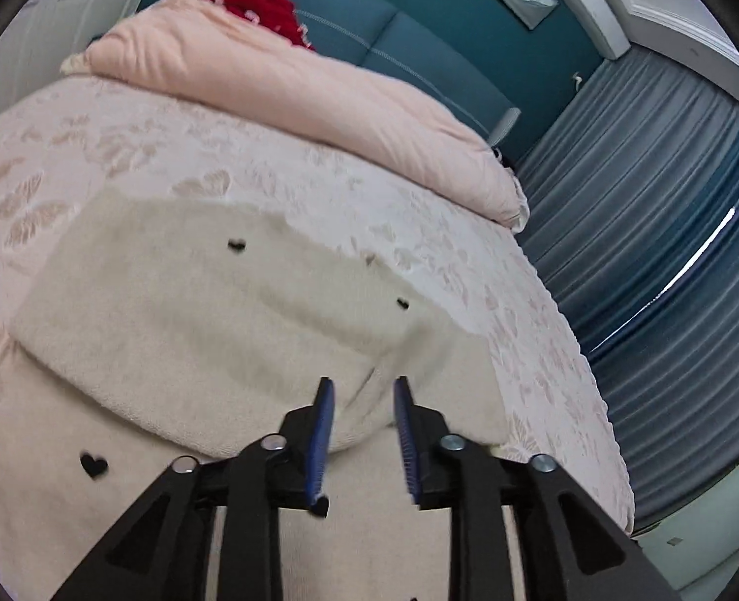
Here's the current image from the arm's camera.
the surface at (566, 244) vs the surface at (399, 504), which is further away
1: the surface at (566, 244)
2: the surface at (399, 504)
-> 1
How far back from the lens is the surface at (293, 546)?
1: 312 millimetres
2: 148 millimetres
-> 2
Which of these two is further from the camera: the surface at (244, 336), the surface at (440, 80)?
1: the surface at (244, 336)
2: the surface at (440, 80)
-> 2
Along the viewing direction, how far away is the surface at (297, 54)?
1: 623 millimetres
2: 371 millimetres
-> 1
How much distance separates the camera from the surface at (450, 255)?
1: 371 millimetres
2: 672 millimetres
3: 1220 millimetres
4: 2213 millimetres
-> 2
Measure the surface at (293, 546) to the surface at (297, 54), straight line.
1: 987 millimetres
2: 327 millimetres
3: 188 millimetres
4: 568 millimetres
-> 1
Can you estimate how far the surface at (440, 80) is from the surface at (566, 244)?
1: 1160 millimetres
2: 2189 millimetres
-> 1
